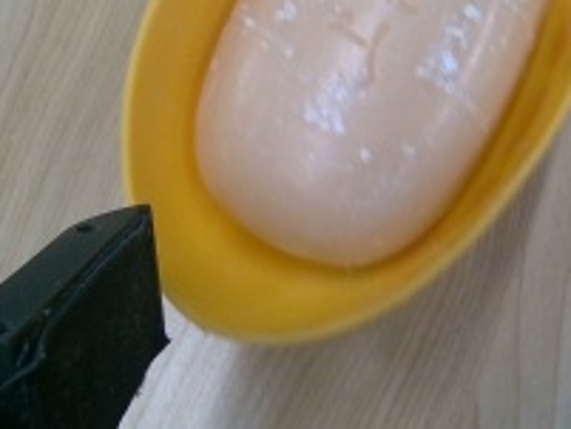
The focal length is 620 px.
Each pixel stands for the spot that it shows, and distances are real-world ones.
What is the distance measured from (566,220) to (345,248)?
0.065 meters

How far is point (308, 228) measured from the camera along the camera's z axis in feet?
0.422

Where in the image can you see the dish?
(322, 299)

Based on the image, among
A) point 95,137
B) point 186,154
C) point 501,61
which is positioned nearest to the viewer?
point 501,61

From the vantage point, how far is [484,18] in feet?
0.398

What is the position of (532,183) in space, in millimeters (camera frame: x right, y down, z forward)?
(64, -8, 155)

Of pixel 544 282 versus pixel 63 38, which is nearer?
pixel 544 282

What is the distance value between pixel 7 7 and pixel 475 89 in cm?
13.2

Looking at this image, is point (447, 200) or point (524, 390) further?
point (524, 390)

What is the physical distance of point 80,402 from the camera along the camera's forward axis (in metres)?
0.077

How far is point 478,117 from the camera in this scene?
121 mm

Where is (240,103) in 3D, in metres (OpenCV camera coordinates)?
(-0.009, -0.023, 0.133)

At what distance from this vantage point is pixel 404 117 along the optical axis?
122 millimetres

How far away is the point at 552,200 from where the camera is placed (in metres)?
0.153

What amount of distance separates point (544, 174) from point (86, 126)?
0.122 metres

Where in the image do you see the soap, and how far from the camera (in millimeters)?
[370, 69], 124 millimeters

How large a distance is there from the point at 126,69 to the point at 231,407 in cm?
9.4

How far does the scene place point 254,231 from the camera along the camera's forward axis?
0.137m

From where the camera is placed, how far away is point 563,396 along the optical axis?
14.6 centimetres
